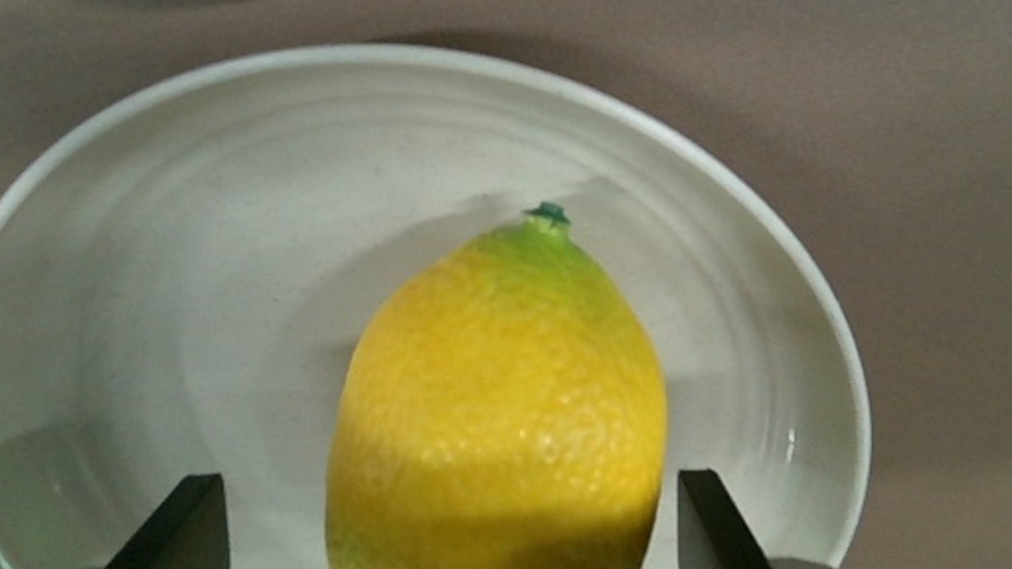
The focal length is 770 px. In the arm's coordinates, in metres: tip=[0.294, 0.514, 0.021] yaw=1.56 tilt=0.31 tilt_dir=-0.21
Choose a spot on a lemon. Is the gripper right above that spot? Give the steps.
Lemon: pixel (503, 433)
Where the gripper would land: (454, 482)
Offset right in the image ≈ 0.012 m
Offset up in the image ≈ 0.034 m
Image right, in the arm's axes = (cos(yaw), sin(yaw)) = (cos(1.56), sin(1.56)) = (0.011, 1.000)
Image up, in the arm's axes = (-sin(yaw), cos(yaw)) = (-1.000, 0.011)
Move = offset right × image right + offset up × image up = 0.012 × (0.011, 1.000) + 0.034 × (-1.000, 0.011) = (-0.034, 0.012) m
Target = tip + move = (0.294, 0.514) + (-0.034, 0.012) = (0.260, 0.526) m
Length of the move = √((-0.034)² + 0.012²) = 0.036 m
Lined up (within 0.02 m)? 0.036 ≥ 0.02, so no
